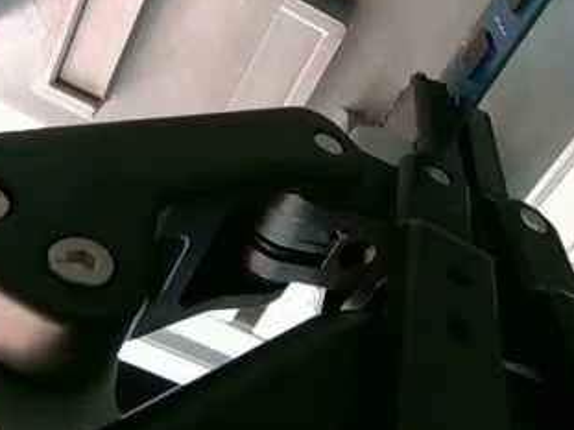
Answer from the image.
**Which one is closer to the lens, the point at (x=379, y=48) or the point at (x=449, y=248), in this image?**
The point at (x=449, y=248)

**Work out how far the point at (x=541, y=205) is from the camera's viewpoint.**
0.219 m

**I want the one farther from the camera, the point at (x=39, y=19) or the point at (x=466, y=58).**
The point at (x=39, y=19)

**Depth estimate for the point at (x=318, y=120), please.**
0.123 m

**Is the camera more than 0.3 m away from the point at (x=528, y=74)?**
No

